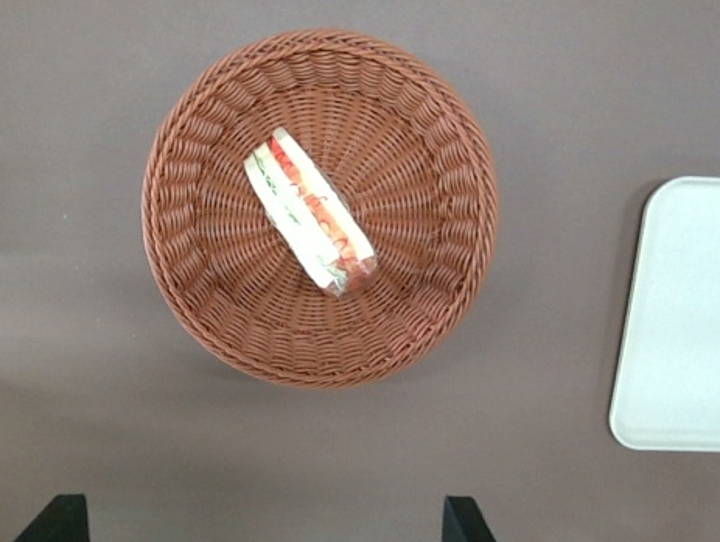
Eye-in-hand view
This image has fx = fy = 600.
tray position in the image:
(716, 320)
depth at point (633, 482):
62.8 cm
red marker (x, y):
Not found
